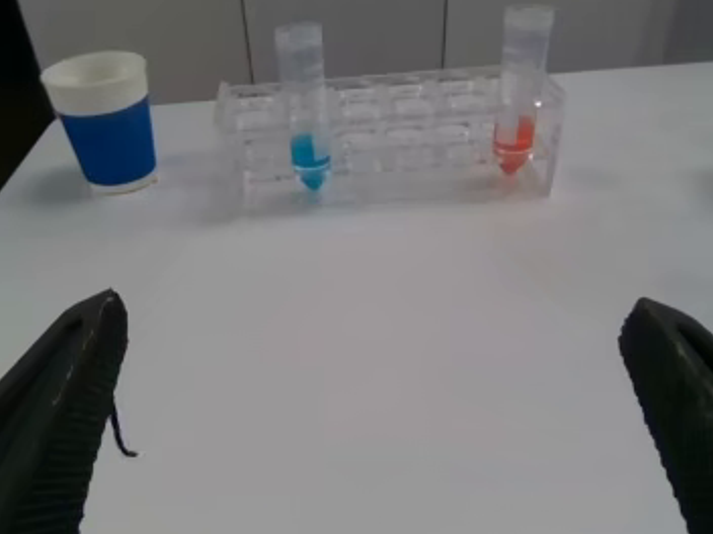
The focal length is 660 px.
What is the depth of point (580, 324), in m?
0.368
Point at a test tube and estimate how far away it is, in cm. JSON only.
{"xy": [298, 37], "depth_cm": 43.7}
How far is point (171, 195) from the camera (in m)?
0.518
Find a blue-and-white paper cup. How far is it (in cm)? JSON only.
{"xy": [96, 102], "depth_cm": 47.3}
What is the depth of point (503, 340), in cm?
36.2
